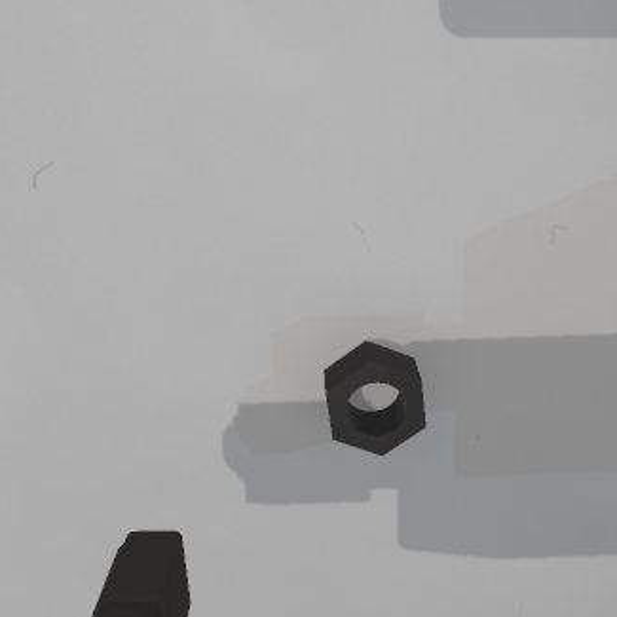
Which is nearer to the fingers' tips: the spot at pixel (306,48) or the nut?
A. the nut
B. the spot at pixel (306,48)
Answer:
A
With a tolerance of 3.7 centimeters, is the gripper pointed at the spot at pixel (386,192)?
A. No
B. Yes
Answer:
A
Measured only along the gripper's pointing direction, how far away from the fingertips is the spot at pixel (386,192)?
A. 7.8 centimeters
B. 4.0 centimeters
Answer:
B
